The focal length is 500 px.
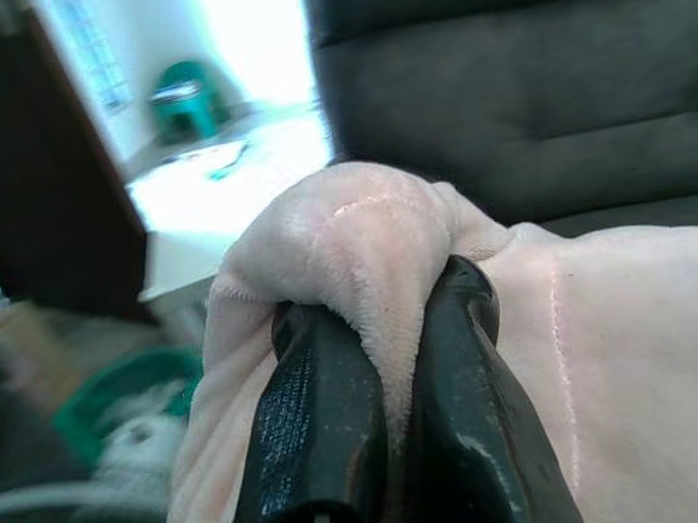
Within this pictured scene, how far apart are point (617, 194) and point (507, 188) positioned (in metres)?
0.171

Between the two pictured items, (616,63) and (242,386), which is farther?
(616,63)

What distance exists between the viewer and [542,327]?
0.337ft

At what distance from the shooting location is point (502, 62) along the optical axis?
71.9 cm

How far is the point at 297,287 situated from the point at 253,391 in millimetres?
49

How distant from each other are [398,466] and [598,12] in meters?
0.840

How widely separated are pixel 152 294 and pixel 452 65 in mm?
722

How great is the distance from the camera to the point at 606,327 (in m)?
0.102

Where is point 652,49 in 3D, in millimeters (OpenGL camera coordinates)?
(444, 311, -714)

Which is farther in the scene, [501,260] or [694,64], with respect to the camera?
[694,64]

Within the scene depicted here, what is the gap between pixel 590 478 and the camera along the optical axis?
0.276ft

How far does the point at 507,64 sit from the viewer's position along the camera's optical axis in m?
0.719

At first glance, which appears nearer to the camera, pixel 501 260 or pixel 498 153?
pixel 501 260

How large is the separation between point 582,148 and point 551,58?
14.0 centimetres

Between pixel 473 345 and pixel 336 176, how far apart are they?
35mm

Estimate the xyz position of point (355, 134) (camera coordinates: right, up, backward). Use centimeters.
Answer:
(1.0, 20.0, -76.7)

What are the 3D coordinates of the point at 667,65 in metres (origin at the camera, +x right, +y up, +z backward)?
(0.468, 0.288, -0.717)

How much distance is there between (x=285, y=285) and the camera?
3.11 inches

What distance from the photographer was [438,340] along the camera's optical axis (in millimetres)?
63

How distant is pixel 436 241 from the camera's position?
3.05 inches

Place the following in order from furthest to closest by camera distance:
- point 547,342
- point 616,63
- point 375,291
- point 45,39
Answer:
1. point 45,39
2. point 616,63
3. point 547,342
4. point 375,291

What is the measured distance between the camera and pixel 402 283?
0.220ft

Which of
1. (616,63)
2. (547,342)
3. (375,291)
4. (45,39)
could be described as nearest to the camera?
(375,291)
